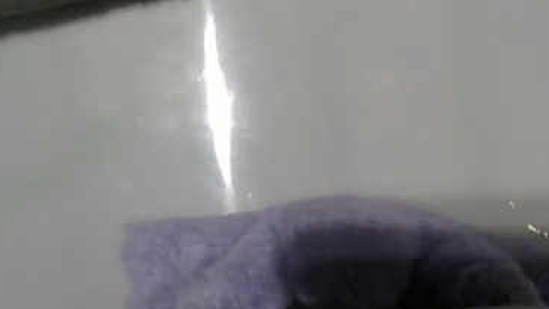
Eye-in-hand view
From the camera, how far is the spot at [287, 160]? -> 8.8 in
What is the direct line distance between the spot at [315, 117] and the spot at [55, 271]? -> 4.0 in
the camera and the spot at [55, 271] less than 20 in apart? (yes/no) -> yes
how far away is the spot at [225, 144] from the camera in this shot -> 8.8 in
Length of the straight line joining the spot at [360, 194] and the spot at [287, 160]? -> 1.0 in
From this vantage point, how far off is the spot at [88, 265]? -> 8.6 in
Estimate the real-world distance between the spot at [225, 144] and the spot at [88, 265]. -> 2.4 in
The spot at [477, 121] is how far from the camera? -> 8.9 in
